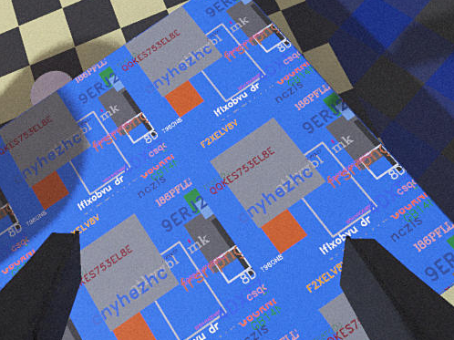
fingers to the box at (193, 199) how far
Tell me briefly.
Estimated at 0.076 m.
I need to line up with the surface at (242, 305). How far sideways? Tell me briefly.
Estimate: 0.016 m right.
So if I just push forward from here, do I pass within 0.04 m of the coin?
No.
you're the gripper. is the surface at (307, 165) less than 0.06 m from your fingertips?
No.
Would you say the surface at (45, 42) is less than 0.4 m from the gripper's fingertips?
Yes.
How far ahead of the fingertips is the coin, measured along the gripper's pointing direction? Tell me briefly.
Estimated 0.144 m.
